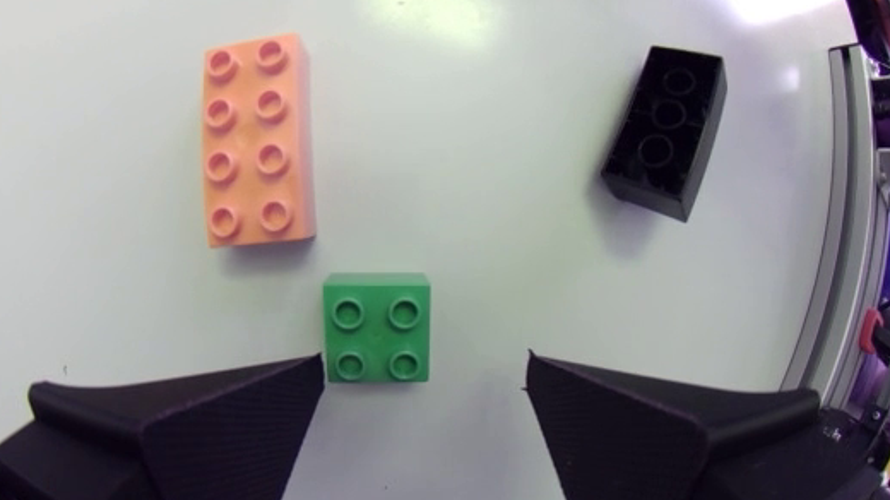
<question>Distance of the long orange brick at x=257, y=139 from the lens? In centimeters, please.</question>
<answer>Somewhere near 10.1 centimeters.</answer>
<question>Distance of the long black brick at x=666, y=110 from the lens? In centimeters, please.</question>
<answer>Somewhere near 11.0 centimeters.</answer>
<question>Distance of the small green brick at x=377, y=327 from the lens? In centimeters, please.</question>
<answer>Somewhere near 11.2 centimeters.</answer>
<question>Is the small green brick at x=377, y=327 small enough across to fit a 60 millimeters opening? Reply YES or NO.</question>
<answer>YES</answer>
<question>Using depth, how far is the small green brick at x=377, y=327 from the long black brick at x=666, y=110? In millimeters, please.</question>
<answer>Close to 123 millimeters.</answer>
